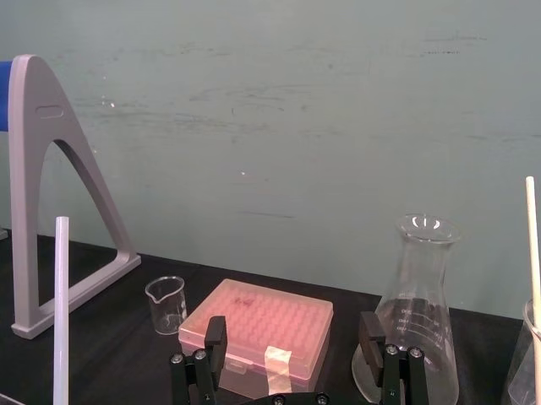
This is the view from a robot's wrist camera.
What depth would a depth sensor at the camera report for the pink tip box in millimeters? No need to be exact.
280
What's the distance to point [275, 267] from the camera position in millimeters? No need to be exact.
762
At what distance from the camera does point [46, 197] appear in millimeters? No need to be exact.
914
